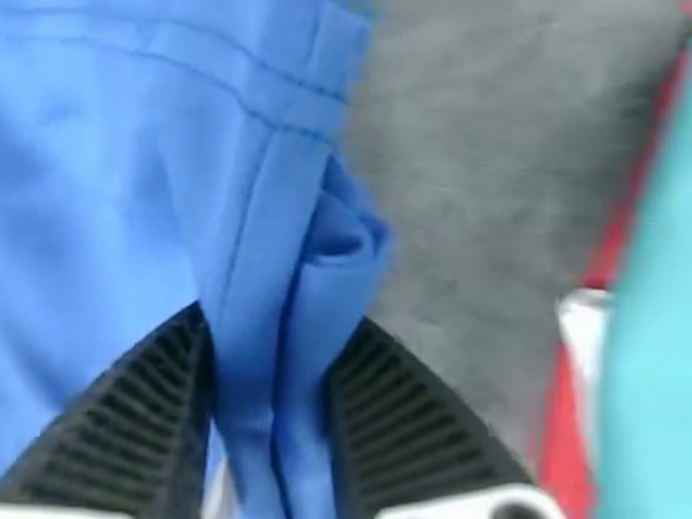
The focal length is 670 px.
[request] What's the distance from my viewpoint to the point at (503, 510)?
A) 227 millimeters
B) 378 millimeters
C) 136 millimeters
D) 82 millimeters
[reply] D
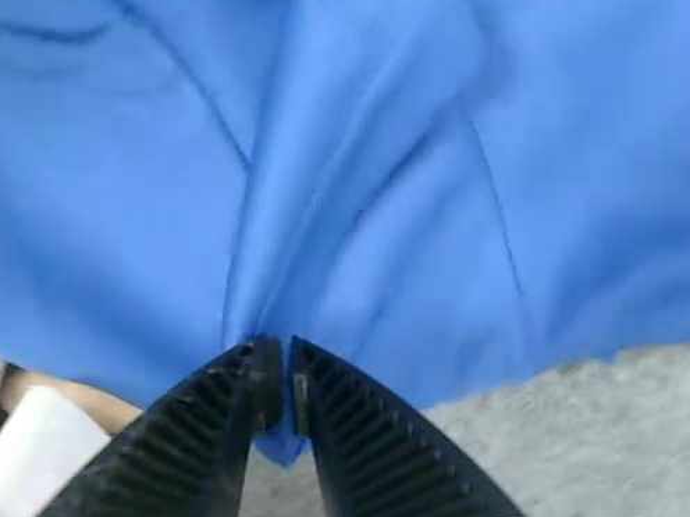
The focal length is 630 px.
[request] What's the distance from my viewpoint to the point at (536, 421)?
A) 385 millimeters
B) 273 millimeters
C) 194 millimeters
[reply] C
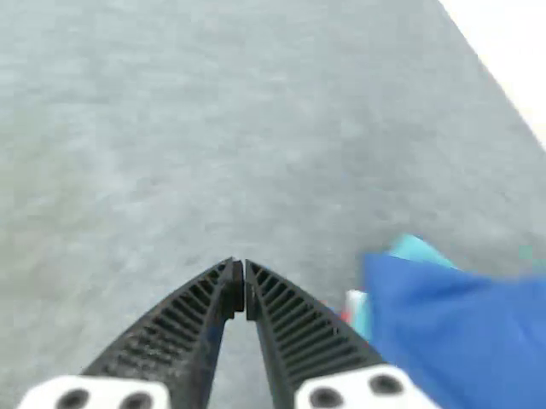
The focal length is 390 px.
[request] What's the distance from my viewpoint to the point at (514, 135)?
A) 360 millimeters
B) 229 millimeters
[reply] A
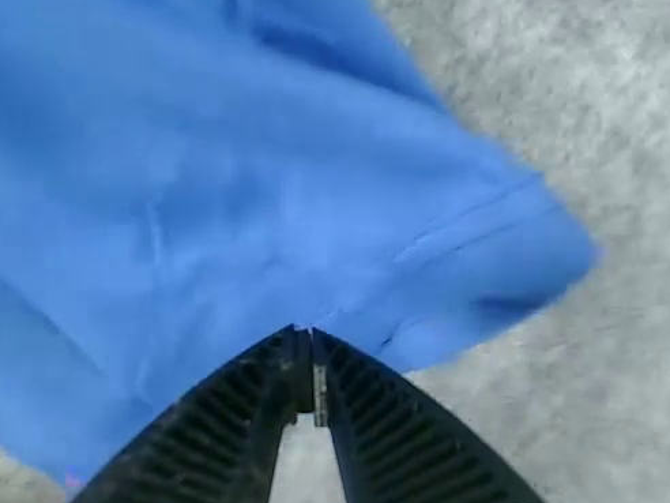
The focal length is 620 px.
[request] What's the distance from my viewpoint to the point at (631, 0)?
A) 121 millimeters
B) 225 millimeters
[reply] A
